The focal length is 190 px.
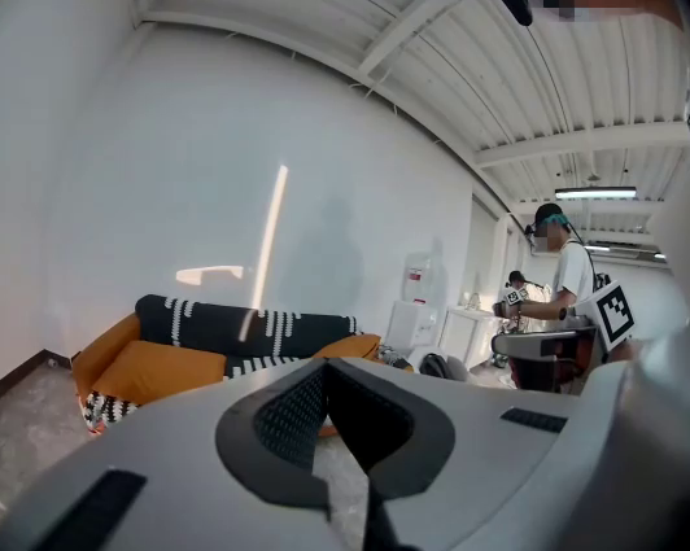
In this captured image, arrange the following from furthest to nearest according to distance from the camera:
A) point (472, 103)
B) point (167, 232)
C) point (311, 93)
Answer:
point (472, 103) > point (311, 93) > point (167, 232)

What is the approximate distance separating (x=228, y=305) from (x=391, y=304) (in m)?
1.374

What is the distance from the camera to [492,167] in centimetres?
231.3

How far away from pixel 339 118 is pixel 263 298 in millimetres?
1535

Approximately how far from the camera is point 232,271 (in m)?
1.117

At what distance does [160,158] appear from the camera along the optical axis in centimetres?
76.5

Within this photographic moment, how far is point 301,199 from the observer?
1277 mm

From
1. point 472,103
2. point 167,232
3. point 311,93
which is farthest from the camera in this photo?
point 472,103

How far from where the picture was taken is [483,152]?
6.754ft

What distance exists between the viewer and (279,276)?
1.277 metres

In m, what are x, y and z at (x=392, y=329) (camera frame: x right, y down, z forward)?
(0.444, 0.509, 1.805)

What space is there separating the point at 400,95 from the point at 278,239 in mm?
1792

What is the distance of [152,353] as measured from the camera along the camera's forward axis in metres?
0.600

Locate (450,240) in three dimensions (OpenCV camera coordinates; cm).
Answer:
(128.8, -40.9, 224.4)

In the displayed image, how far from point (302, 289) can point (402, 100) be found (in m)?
1.980

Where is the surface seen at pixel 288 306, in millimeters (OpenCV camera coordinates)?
(-393, 223, 1337)

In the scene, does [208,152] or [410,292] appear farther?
[410,292]

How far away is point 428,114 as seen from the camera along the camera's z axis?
5.448ft

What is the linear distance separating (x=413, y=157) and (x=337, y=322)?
176.1 cm

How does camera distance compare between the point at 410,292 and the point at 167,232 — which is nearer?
the point at 167,232

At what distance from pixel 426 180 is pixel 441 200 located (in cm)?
33.0

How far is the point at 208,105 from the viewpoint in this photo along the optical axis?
2.753 feet

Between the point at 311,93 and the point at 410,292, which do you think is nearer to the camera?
the point at 311,93
